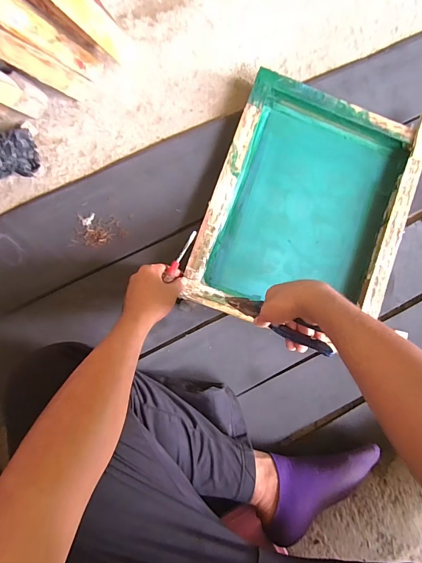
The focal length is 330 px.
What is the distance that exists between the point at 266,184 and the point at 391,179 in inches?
9.59

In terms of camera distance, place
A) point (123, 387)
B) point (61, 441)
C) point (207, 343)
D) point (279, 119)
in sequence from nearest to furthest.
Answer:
1. point (61, 441)
2. point (123, 387)
3. point (207, 343)
4. point (279, 119)

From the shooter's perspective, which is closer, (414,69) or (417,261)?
(417,261)

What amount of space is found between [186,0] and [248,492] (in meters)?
0.929

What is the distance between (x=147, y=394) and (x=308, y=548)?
419 mm

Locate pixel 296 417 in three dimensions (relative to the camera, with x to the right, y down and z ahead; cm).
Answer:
(16.0, 25.5, 60.8)

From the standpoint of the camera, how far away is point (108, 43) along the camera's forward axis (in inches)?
21.47

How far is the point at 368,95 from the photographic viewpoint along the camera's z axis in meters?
0.711

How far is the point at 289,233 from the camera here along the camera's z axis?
0.646m

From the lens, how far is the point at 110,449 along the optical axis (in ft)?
1.264

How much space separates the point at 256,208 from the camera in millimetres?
651

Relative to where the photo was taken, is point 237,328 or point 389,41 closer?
point 237,328

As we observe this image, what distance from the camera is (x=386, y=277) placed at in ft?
1.997

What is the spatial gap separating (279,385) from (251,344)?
0.301ft

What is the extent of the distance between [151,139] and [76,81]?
0.507 ft

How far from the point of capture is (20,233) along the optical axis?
2.006 ft

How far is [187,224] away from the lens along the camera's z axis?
24.86 inches

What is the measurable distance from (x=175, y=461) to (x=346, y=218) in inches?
20.90

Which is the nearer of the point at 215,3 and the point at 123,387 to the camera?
the point at 123,387

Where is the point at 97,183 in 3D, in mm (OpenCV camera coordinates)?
(-207, -177, 629)

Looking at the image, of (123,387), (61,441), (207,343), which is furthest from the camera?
(207,343)

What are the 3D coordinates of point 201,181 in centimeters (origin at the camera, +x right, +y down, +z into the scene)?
(-1.7, -18.3, 63.0)

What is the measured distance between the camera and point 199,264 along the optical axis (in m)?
0.597
